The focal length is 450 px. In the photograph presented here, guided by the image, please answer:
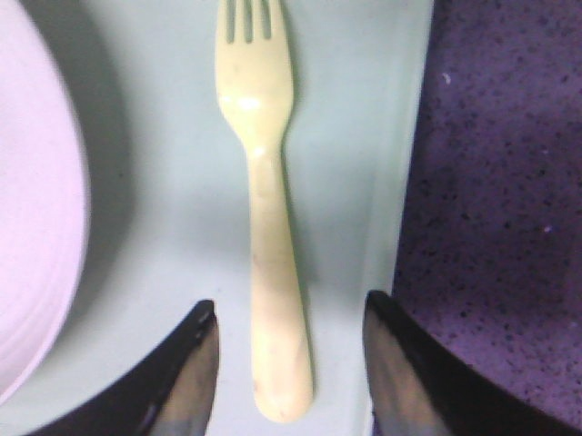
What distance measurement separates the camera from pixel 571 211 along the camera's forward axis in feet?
0.505

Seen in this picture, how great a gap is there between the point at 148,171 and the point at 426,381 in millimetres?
124

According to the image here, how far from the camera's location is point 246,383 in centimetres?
17.1

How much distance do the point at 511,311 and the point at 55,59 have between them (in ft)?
0.609

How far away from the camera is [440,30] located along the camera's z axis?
0.495 ft

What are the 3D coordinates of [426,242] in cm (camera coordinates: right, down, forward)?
(4.9, 1.2, 16.0)

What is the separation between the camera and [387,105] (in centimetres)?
15.1

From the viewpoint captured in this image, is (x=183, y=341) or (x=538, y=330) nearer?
(x=183, y=341)

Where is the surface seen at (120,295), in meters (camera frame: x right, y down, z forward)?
(-0.064, 0.034, 0.171)

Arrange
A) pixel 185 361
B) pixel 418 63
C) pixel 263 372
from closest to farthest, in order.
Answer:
pixel 185 361
pixel 418 63
pixel 263 372

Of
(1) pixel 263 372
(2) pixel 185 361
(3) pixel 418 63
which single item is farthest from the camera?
(1) pixel 263 372

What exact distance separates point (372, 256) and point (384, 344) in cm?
6.4

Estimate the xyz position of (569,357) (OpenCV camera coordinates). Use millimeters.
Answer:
(100, 53, 160)

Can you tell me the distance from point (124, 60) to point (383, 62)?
3.56 inches

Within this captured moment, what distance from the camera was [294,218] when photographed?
161 millimetres

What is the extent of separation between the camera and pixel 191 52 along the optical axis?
0.516 ft

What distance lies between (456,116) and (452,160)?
15 millimetres

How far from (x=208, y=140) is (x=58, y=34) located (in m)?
0.065

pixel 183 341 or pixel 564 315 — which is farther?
pixel 564 315

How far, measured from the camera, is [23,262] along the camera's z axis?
0.540ft

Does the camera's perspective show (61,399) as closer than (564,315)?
No

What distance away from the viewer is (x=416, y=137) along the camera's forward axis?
0.157 m

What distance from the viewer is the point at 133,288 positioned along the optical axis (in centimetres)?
17.0
